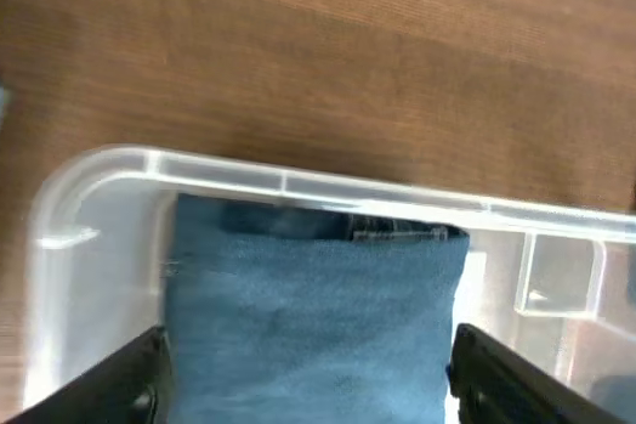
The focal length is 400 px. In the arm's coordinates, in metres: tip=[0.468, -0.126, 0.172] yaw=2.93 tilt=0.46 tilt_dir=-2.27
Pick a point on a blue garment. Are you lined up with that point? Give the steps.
Blue garment: at (310, 290)
Spot straight below the gripper: (270, 265)
Error right in the picture ≈ 0.020 m
Error up in the picture ≈ -0.014 m
Picture right, in the arm's axes = (cos(yaw), sin(yaw)) = (cos(2.93), sin(2.93)) = (-0.978, 0.210)
Picture up, in the arm's axes = (-sin(yaw), cos(yaw)) = (-0.210, -0.978)
Move = error right · picture right + error up · picture up = 0.020 · (-0.978, 0.210) + (-0.014) · (-0.210, -0.978) = (-0.017, 0.018) m
Target = tip + move = (0.468, -0.126) + (-0.017, 0.018) = (0.451, -0.108) m
Length of the move = √((-0.017)² + 0.018²) = 0.025 m
Lined up (within 0.02 m)? 0.025 ≥ 0.02, so no
